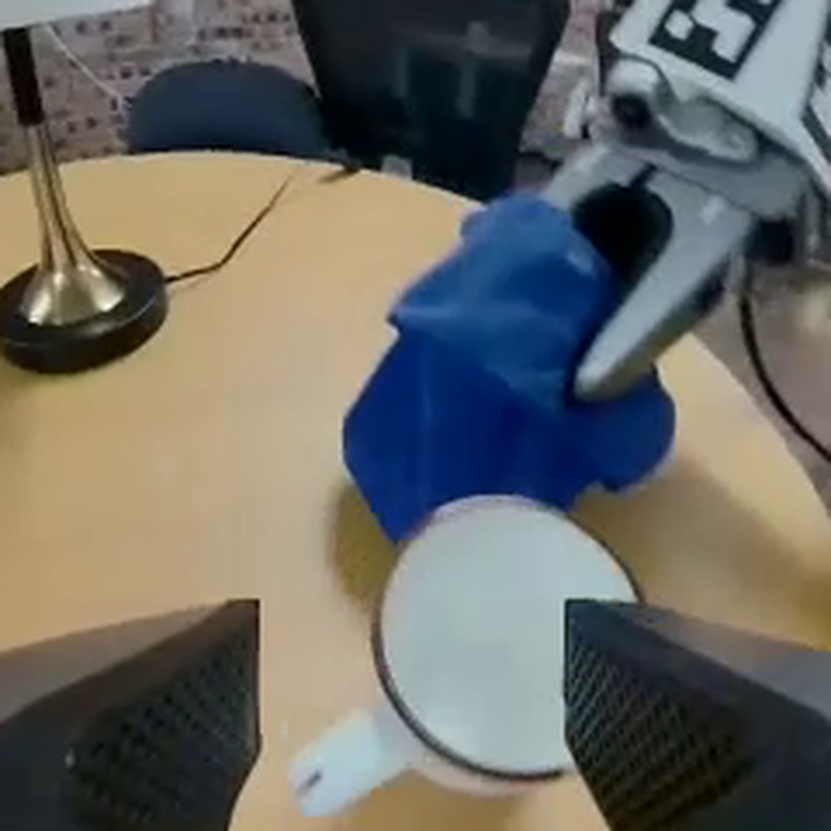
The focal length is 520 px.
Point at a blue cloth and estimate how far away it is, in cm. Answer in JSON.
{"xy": [462, 413], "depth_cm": 20.0}
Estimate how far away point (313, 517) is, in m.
0.26
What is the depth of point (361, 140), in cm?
101.9
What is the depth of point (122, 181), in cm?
55.6
